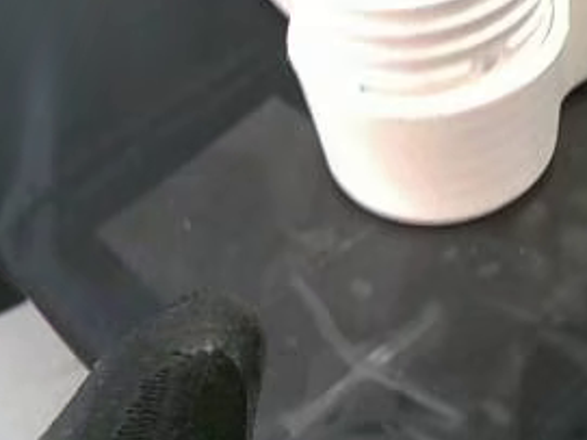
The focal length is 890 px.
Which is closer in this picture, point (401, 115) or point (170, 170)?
point (401, 115)

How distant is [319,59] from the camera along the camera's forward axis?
0.194m

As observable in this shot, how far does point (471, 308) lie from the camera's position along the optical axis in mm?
212

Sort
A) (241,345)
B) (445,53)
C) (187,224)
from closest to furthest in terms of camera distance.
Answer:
1. (241,345)
2. (445,53)
3. (187,224)

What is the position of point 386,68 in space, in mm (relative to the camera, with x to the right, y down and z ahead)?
(20, -32, 184)

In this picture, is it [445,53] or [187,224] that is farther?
[187,224]

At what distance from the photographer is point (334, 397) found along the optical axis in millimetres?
209

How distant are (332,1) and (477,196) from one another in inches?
2.64

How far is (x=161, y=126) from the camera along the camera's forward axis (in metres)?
0.275

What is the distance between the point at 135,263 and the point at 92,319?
0.019 metres

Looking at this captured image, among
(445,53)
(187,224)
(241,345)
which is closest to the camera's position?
(241,345)

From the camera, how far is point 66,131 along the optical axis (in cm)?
28.5

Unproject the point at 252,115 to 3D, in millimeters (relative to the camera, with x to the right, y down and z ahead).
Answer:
(-11, -31, 268)

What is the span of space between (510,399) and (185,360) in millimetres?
133

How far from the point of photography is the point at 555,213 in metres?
0.220

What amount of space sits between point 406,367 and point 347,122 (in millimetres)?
60

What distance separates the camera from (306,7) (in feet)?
0.614

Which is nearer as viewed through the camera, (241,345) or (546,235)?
(241,345)

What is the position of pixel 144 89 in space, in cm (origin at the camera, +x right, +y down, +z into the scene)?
(-4.6, -4.1, 28.6)

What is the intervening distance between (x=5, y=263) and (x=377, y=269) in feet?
0.363

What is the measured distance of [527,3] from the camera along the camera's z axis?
17.5 centimetres

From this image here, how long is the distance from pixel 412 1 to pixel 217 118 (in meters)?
0.114

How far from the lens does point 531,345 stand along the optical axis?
0.203 m
